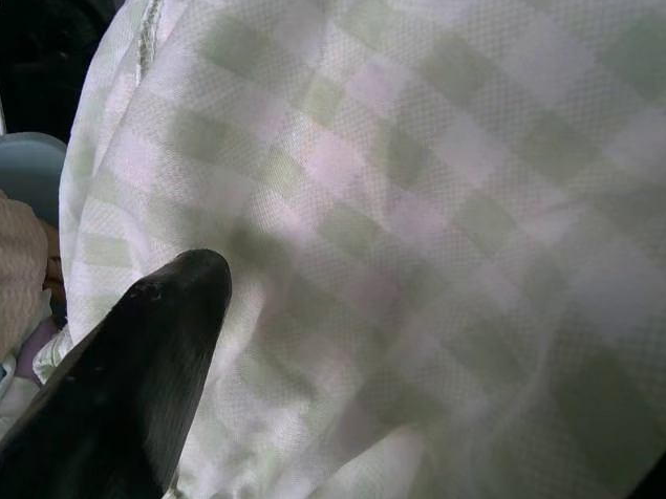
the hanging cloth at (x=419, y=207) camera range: 9 centimeters
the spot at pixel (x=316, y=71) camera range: 9 centimeters
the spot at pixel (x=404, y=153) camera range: 9 centimeters
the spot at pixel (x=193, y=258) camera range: 9 centimeters
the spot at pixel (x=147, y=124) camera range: 9 centimeters
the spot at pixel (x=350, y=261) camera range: 10 centimeters
